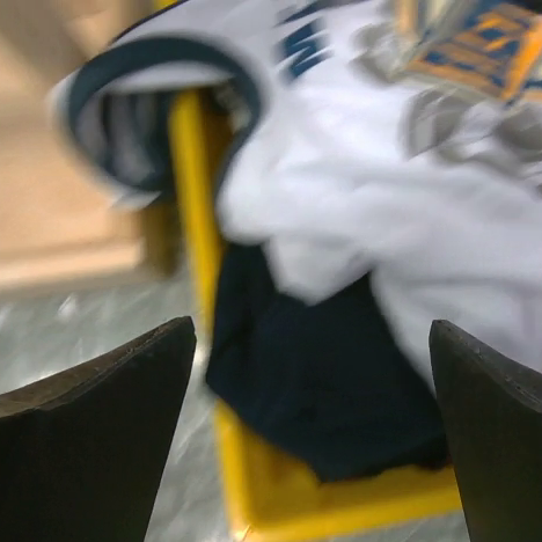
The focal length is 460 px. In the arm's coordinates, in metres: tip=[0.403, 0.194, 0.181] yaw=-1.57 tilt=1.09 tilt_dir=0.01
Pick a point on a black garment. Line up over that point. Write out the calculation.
Black garment: at (317, 376)
Where the gripper would land: (316, 344)
Offset right in the picture: about 0.000 m
Offset up in the picture: about -0.015 m
Picture right, in the arm's axes = (cos(yaw), sin(yaw)) = (cos(-1.57), sin(-1.57)) = (0.001, -1.000)
Picture up, in the arm's axes = (-sin(yaw), cos(yaw)) = (1.000, 0.001)
Move = offset right * picture right + offset up * picture up = 0.000 * (0.001, -1.000) + (-0.015) * (1.000, 0.001) = (-0.015, 0.000) m
New position = tip + move = (0.403, 0.194) + (-0.015, 0.000) = (0.388, 0.194) m
Length of the move = sqrt((-0.015)^2 + 0.000^2) = 0.015 m
Already lined up (within 0.02 m)? 0.015 < 0.02, so yes
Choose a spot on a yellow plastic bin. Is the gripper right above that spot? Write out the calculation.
Yellow plastic bin: at (278, 504)
Where the gripper would land: (316, 344)
Offset right in the picture: about -0.024 m
Offset up in the picture: about -0.086 m
Picture right, in the arm's axes = (cos(yaw), sin(yaw)) = (cos(-1.57), sin(-1.57)) = (0.001, -1.000)
Picture up, in the arm's axes = (-sin(yaw), cos(yaw)) = (1.000, 0.001)
Move = offset right * picture right + offset up * picture up = -0.024 * (0.001, -1.000) + (-0.086) * (1.000, 0.001) = (-0.086, 0.024) m
New position = tip + move = (0.403, 0.194) + (-0.086, 0.024) = (0.317, 0.218) m
Length of the move = sqrt((-0.086)^2 + 0.024^2) = 0.089 m
Lined up (within 0.02 m)? 0.089 >= 0.02, so no
